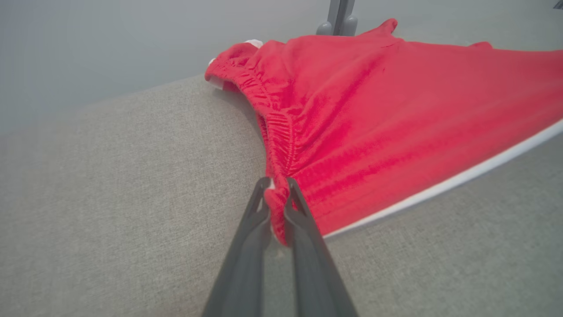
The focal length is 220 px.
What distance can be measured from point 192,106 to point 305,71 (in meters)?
0.114

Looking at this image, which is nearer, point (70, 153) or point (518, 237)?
point (518, 237)

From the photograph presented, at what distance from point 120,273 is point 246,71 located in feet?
0.563

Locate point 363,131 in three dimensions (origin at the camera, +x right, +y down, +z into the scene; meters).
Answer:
(0.061, -0.028, 0.164)

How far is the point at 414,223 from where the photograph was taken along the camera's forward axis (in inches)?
5.89

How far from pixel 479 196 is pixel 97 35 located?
1.873 feet

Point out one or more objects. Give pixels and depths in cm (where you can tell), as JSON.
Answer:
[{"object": "gathered waistband", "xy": [275, 145], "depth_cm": 13.8}, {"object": "garment", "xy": [395, 123]}]

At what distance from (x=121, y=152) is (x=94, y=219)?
60 mm

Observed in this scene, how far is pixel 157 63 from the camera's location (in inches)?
17.37

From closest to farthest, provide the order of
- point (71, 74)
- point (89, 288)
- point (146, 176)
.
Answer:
1. point (89, 288)
2. point (146, 176)
3. point (71, 74)

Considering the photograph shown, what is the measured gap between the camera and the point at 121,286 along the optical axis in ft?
0.423

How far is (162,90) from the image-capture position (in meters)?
0.232

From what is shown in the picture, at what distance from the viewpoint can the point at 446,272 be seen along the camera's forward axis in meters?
0.135

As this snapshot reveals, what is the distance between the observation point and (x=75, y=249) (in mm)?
140

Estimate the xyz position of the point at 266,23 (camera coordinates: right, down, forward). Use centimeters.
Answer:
(-3.7, -31.8, 47.0)

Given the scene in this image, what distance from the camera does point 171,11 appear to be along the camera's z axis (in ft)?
1.243

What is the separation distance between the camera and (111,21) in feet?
1.152

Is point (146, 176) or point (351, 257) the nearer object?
point (351, 257)
